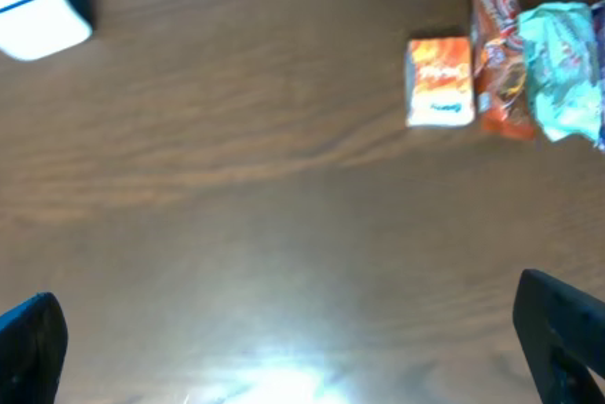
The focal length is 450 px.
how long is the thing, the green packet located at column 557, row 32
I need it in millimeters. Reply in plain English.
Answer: Estimated 112 mm.
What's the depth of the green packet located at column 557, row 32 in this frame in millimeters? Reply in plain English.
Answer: Maybe 359 mm.
